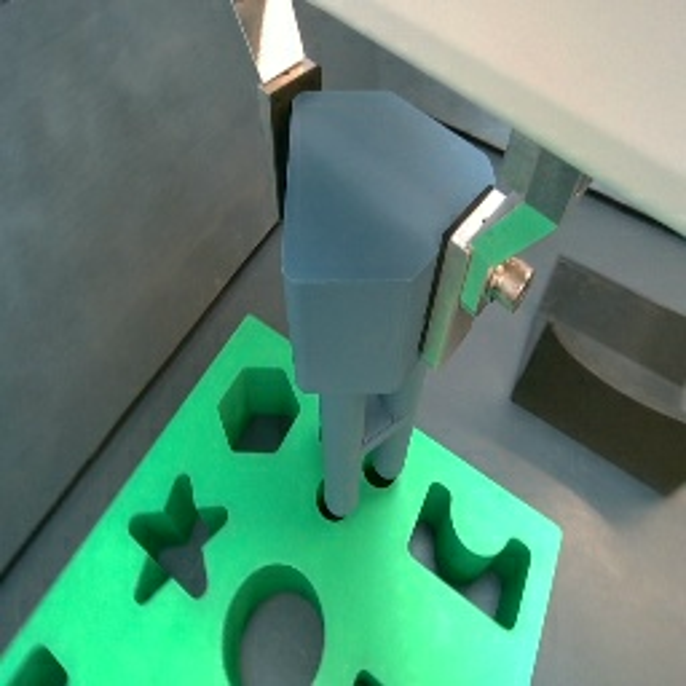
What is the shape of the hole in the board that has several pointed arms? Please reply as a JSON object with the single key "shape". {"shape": "star"}
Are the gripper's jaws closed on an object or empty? The gripper's jaws are closed on an object.
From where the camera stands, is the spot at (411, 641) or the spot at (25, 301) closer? The spot at (411, 641).
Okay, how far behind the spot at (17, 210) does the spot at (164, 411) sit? ~8.6 cm.
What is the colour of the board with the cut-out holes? The board is bright green.
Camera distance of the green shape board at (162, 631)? ~21.5 cm.
